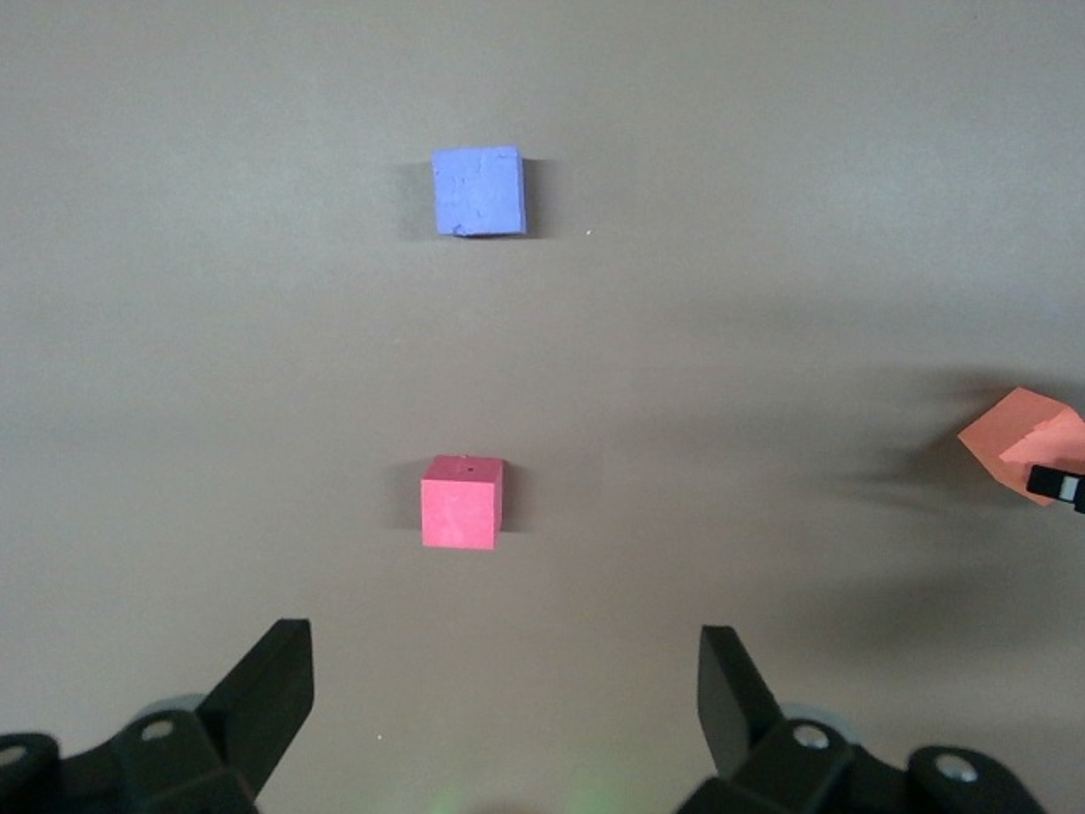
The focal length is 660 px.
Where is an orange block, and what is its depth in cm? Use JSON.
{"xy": [1014, 440], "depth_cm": 50.0}
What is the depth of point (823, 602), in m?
0.60
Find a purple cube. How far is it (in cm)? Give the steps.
Pixel: (477, 189)
Opposite edges: (435, 194), (525, 189)
Size in pixels = sqrt((525 - 435)^2 + (194 - 189)^2) = 90 px
True size: about 6.5 cm
Distance = focal length * true size / size in pixels = 660 * 6.5 / 90 = 47.7 cm
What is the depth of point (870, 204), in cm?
51.4
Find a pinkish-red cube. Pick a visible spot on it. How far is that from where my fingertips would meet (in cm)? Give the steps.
Where the fingertips would meet: pixel (506, 662), depth: about 16.4 cm
Pinkish-red cube: pixel (463, 504), depth: about 53.2 cm
Ahead = object depth - fingertip depth = 53.2 - 16.4 = 36.8 cm
Right of the fingertips: about -5.8 cm
Down from the fingertips: about 1.1 cm
Distance = sqrt(ahead^2 + right^2 + down^2) = sqrt(36.8^2 + (-5.8)^2 + 1.1^2) = 37.3 cm
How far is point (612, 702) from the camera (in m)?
0.64
